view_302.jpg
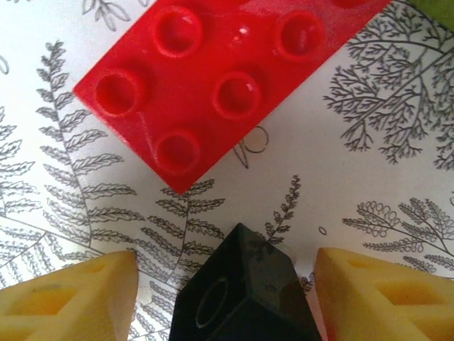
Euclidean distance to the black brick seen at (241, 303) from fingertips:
2.7 cm
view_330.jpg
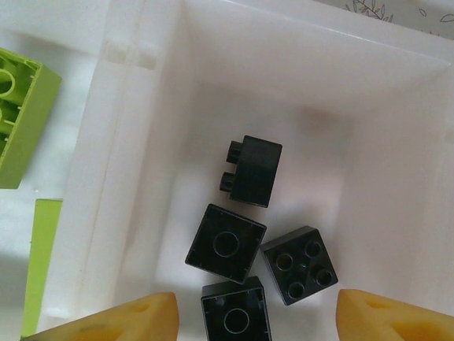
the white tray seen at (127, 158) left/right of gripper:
left
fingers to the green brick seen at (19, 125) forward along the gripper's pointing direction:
7.6 cm
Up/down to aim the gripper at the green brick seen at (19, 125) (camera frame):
up
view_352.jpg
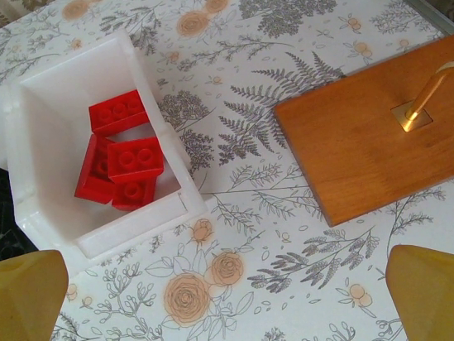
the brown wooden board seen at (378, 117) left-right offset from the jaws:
right by 13.8 cm
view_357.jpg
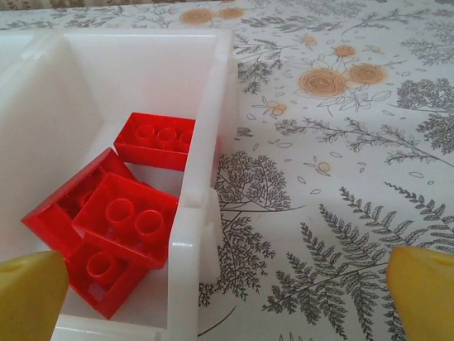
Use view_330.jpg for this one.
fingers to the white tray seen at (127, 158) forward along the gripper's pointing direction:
2.5 cm
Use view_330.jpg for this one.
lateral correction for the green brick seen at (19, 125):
left by 11.3 cm
